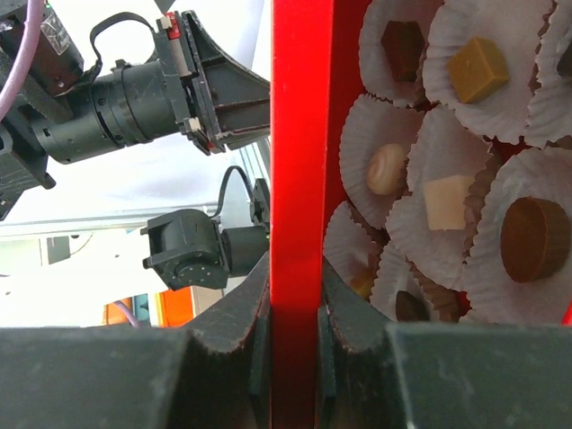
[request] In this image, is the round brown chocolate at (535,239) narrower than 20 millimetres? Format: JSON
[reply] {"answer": false}
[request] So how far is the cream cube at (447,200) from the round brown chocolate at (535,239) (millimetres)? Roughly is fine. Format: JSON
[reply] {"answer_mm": 60}
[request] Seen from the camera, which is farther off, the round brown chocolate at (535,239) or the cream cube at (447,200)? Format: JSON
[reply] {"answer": "cream cube"}
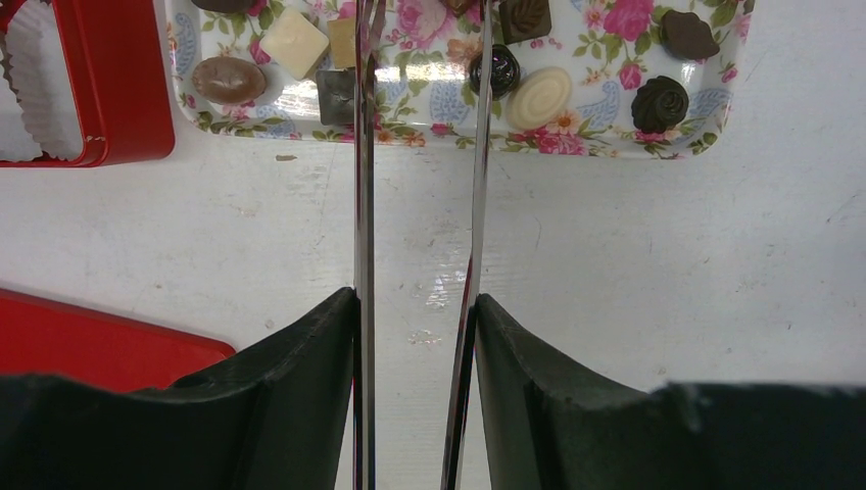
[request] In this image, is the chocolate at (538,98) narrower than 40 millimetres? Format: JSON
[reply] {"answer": true}
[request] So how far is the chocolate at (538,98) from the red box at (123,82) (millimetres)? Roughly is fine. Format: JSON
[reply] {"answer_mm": 210}
